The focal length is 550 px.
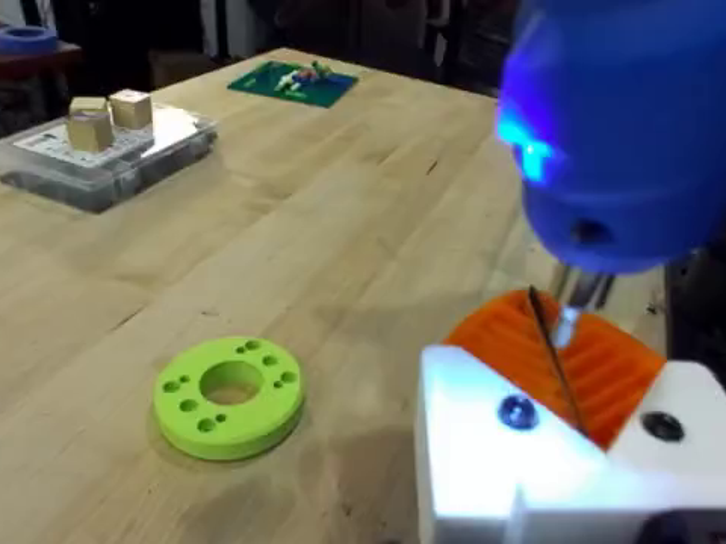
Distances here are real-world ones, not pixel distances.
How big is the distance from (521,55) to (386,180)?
553mm

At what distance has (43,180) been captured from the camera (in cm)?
54.2

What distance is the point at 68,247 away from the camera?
47.3 cm

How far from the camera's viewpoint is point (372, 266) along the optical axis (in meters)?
0.487

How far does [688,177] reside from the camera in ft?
0.246

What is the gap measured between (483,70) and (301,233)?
4.922 ft

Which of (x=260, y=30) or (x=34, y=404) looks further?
(x=260, y=30)

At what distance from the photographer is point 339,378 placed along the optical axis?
375mm

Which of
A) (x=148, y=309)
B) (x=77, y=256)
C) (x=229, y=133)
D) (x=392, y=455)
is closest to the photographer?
(x=392, y=455)

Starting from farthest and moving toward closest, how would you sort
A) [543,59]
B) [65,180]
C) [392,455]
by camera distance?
[65,180]
[392,455]
[543,59]

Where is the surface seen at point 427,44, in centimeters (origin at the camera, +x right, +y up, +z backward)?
(23.3, 81.8, -197.8)

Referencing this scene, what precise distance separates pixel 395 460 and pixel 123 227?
1.079 ft

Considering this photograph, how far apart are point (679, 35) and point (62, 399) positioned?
370 millimetres

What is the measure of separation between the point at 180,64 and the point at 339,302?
203.6 cm

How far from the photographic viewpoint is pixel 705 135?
70 mm

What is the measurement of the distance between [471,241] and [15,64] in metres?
1.062

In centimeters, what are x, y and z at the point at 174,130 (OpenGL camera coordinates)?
(-20.2, 15.2, -61.0)

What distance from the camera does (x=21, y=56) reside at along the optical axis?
45.29 inches

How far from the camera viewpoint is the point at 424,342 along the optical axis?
40.9 centimetres

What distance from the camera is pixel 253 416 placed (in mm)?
318

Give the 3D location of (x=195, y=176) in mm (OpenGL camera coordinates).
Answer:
(-176, 102, -596)

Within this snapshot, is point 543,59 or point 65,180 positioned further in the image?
point 65,180

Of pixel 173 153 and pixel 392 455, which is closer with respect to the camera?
pixel 392 455
